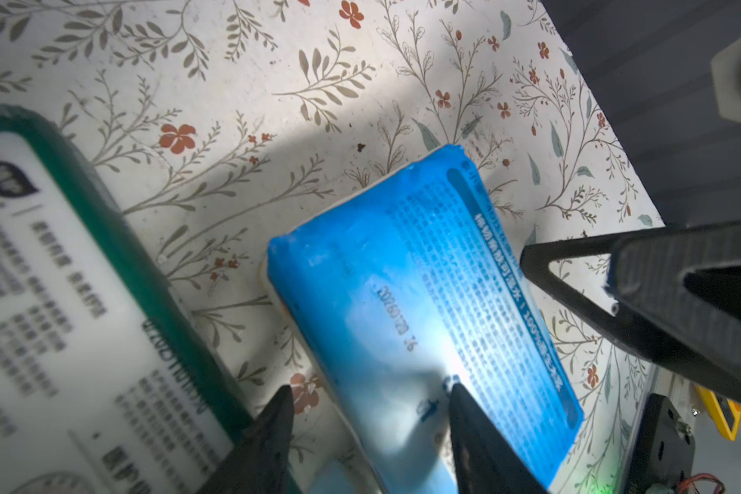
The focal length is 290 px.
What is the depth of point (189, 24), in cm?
13.9
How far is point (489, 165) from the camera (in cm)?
21.8
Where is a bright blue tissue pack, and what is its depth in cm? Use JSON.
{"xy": [425, 291], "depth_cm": 9.2}
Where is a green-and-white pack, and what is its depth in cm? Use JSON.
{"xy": [45, 291], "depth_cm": 6.7}
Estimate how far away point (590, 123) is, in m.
0.287
